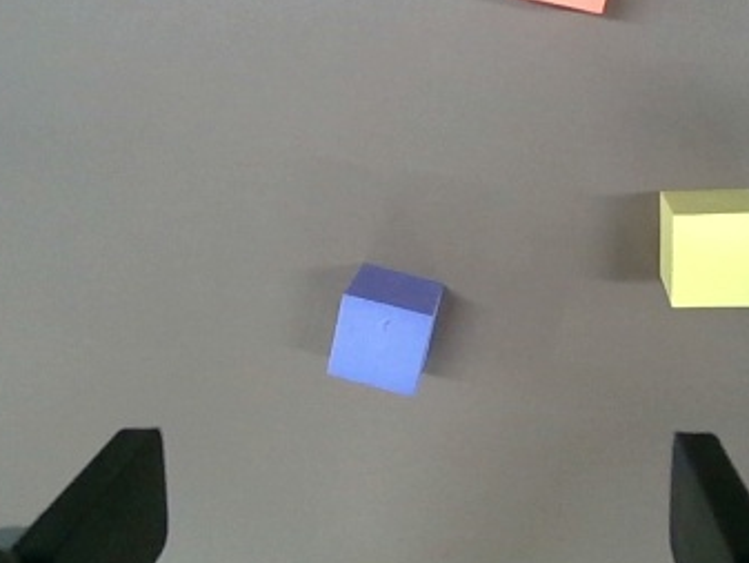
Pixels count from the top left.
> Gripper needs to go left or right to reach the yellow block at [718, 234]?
Right
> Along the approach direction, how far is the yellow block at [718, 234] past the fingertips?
36.2 centimetres
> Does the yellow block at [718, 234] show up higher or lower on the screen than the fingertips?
Higher
